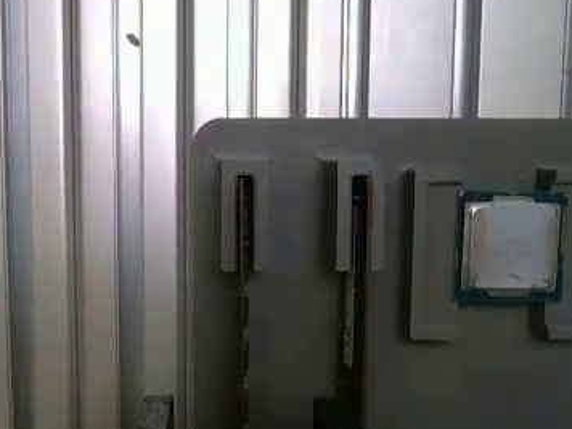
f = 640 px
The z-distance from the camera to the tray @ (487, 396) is 23.5 centimeters.
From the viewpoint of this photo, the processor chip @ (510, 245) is 22.1 centimeters away.
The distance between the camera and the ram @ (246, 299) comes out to 21.9 centimeters.
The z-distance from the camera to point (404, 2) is 23.1 centimeters.
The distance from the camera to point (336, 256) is 20.5 centimeters.
